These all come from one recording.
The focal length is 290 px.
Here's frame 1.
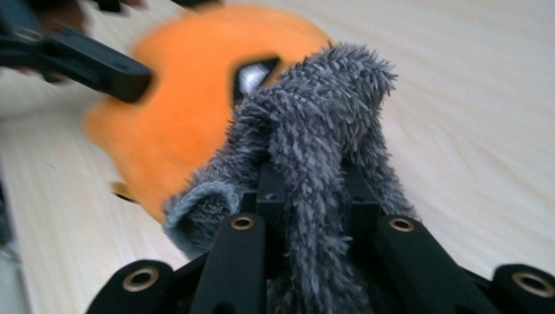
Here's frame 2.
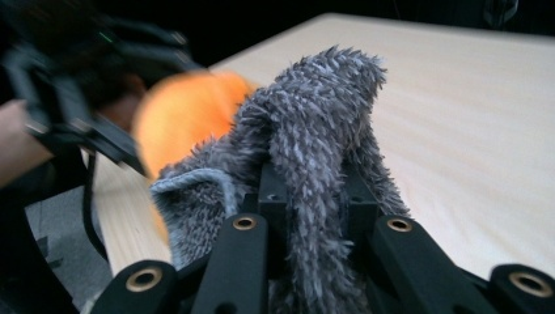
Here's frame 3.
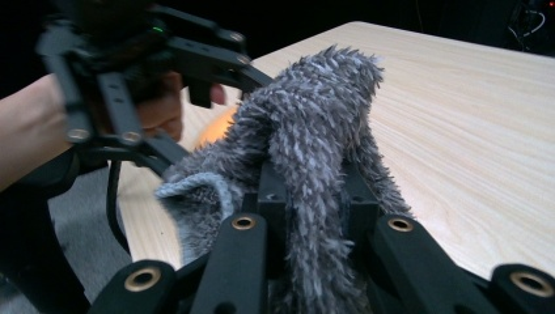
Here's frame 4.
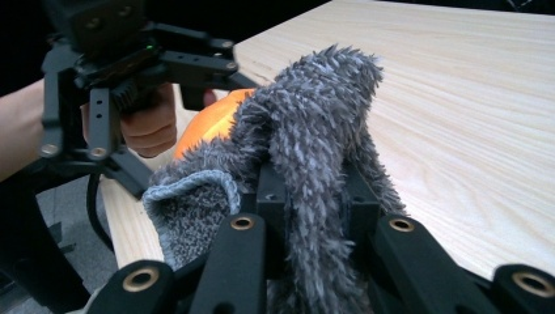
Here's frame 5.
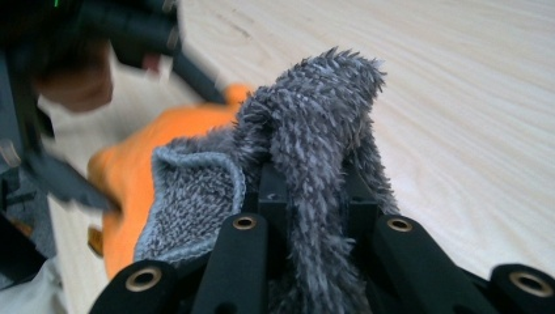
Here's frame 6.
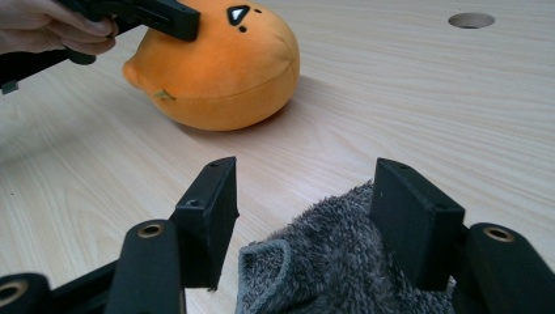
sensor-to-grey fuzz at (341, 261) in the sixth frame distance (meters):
0.13
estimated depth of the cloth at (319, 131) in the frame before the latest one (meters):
0.08
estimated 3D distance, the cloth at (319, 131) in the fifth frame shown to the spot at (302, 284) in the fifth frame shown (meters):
0.04
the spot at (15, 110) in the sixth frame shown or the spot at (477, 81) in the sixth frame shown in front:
spot at (477, 81) in the sixth frame shown
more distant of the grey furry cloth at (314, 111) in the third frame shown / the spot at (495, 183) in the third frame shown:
spot at (495, 183) in the third frame shown
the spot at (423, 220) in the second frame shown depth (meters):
0.23
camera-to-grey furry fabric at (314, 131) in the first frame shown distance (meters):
0.08
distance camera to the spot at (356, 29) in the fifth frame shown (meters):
0.35
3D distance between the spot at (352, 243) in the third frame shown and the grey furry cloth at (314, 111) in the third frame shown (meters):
0.04
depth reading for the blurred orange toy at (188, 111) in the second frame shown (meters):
0.12
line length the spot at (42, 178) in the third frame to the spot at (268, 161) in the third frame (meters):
0.37
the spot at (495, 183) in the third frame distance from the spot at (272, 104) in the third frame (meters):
0.28
